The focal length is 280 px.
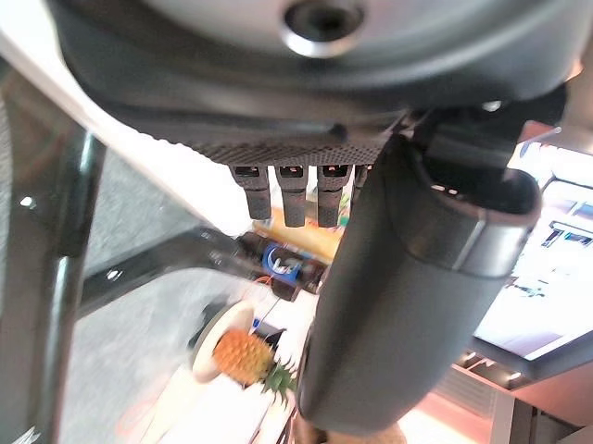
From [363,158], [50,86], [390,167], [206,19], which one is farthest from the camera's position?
[50,86]

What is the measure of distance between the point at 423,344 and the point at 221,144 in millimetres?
72

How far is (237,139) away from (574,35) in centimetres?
6.0

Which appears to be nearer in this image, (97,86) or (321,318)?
(97,86)

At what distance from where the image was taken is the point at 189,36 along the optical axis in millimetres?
42

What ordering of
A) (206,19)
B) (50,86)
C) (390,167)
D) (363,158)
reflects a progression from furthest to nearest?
(50,86) → (363,158) → (390,167) → (206,19)

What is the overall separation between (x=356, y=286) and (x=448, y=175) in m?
0.034

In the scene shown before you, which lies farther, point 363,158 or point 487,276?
point 363,158

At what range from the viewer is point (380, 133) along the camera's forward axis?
0.066m

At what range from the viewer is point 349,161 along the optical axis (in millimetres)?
88

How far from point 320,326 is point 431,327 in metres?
0.036

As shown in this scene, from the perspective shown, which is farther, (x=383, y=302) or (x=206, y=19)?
(x=383, y=302)

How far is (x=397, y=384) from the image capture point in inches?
3.23

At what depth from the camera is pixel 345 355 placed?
0.268 feet

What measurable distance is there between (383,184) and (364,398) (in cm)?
6.8

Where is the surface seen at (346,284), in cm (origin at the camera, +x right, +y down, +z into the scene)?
(1.0, 1.4, 7.7)

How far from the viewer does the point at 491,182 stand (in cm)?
6.0

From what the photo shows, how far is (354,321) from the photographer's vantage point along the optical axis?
0.075m

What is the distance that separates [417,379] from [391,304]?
0.029 meters

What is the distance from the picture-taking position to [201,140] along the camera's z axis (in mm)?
66

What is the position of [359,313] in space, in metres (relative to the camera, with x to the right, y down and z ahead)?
(0.013, 0.021, 0.073)

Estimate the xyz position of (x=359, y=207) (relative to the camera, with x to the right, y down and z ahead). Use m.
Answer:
(0.013, -0.006, 0.073)

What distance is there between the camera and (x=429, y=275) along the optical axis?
0.061 metres
